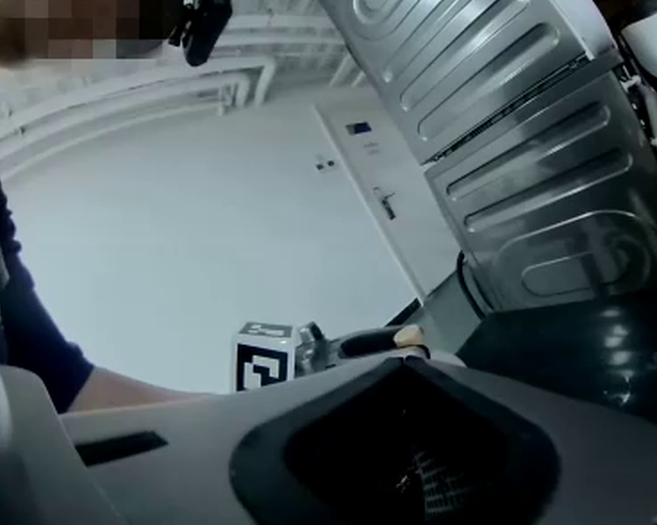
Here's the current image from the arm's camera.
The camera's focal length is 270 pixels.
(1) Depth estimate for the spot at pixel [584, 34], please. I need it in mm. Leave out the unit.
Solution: 221
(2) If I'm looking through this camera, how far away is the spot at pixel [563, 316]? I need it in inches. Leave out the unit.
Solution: 10
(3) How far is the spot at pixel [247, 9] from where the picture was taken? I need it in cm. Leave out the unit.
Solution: 144
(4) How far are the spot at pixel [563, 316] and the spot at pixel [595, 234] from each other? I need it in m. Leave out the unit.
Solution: 0.27
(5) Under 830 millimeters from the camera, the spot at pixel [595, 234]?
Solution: Yes.
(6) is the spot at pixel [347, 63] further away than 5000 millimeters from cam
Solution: No.
